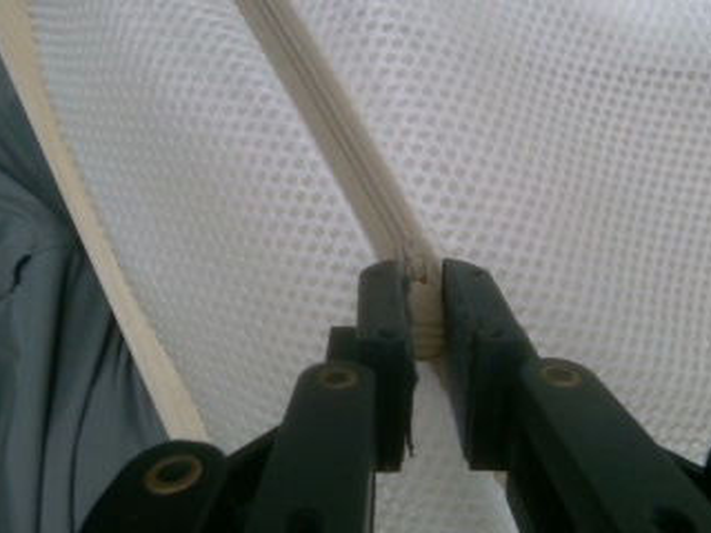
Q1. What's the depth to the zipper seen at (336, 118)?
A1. Somewhere near 5.1 inches.

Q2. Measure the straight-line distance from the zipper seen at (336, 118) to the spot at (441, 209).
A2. Close to 1.5 inches.

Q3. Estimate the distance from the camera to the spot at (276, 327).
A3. The camera is 4.6 inches from the spot at (276, 327).

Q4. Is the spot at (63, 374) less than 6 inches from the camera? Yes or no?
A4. no

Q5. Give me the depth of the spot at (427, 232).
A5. Somewhere near 4.6 inches.

